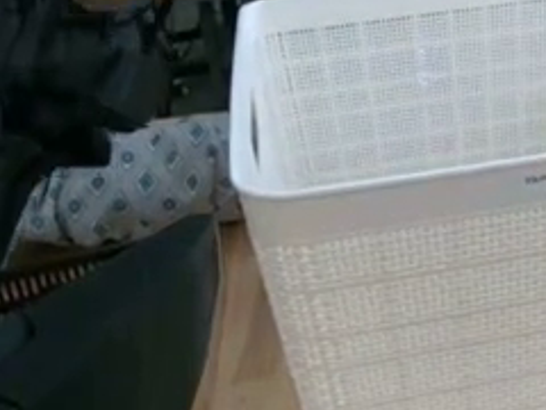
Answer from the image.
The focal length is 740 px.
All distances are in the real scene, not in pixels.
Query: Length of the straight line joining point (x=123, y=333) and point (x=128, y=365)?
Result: 4 millimetres
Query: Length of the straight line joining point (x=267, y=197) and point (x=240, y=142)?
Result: 53 millimetres
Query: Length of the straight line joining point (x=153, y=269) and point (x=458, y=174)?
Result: 209 millimetres
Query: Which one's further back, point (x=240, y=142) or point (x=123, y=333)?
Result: point (x=240, y=142)
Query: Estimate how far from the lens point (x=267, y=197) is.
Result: 285 millimetres
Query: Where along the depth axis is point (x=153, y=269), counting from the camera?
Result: 89 millimetres
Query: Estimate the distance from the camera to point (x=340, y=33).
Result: 540 millimetres
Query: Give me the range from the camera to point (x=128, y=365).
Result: 81 millimetres
